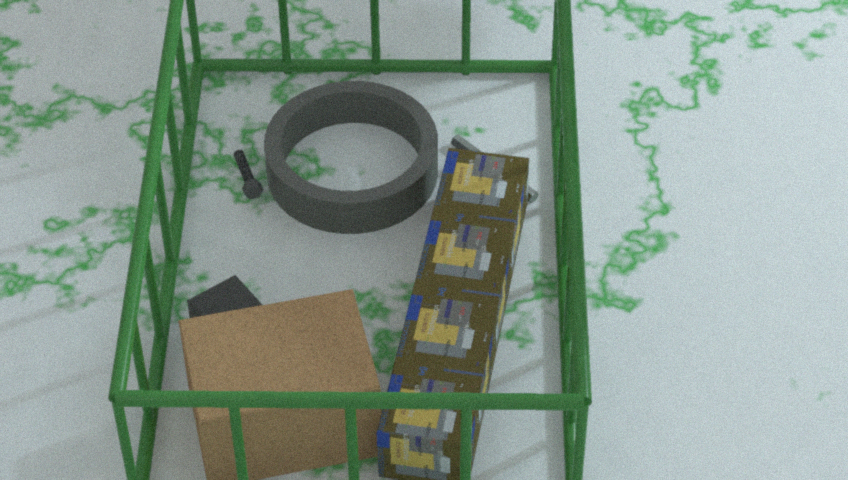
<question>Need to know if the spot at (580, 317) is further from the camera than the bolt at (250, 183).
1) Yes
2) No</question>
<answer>2</answer>
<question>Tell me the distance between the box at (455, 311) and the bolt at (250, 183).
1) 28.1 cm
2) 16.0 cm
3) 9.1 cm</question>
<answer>2</answer>
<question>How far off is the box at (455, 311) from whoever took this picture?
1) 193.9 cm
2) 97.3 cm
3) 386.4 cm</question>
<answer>2</answer>
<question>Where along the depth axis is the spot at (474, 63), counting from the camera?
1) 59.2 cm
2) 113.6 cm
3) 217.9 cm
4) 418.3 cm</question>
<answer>2</answer>
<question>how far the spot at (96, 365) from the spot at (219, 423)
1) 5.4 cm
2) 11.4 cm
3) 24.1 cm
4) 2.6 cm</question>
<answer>2</answer>
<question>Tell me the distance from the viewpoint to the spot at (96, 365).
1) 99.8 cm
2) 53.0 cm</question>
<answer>1</answer>
